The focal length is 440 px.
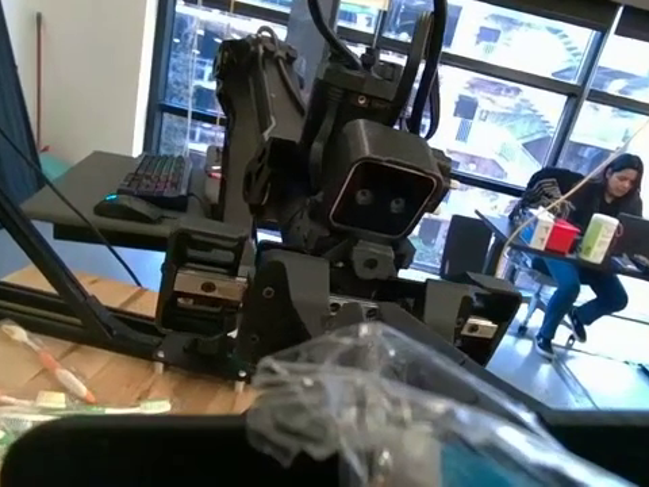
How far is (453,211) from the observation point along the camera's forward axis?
142.65 inches

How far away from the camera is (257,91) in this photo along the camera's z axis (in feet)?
1.390

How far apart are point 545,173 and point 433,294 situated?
2.916m

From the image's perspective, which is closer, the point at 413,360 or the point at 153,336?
the point at 413,360

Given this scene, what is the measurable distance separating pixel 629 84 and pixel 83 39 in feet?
13.565

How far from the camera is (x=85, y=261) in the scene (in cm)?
80.6

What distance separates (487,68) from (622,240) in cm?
183.3

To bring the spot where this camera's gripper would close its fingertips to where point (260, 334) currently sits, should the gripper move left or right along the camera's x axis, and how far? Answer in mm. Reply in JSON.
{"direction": "left", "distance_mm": 41}

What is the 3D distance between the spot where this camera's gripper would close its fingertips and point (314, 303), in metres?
0.069

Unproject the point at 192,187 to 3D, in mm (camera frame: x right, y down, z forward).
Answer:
(-323, -138, 1075)

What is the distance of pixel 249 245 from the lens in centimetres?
20.1

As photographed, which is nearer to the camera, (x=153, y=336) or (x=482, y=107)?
(x=153, y=336)

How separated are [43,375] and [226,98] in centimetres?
38.6

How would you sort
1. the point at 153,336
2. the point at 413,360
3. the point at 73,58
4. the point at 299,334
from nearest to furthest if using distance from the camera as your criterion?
the point at 413,360, the point at 299,334, the point at 153,336, the point at 73,58

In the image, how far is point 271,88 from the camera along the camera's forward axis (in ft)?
1.344

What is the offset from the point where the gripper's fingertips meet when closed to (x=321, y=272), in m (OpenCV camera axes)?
(-0.014, -0.006, 0.075)

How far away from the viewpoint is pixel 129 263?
2.745 ft

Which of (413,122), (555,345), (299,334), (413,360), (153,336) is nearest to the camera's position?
(413,360)

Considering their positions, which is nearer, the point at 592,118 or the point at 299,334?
the point at 299,334

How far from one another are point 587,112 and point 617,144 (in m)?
0.345

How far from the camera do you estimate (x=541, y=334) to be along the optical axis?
2982mm

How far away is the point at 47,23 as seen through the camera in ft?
10.566

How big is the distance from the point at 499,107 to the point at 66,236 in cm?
338.2

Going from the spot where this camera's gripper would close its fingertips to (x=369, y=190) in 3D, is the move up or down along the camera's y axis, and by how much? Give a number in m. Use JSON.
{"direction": "up", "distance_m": 0.044}

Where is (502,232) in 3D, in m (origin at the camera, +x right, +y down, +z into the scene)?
(0.930, -0.060, 2.256)

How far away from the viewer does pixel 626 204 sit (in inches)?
108.64

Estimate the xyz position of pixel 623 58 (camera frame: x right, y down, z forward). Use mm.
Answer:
(2259, -1392, 3209)
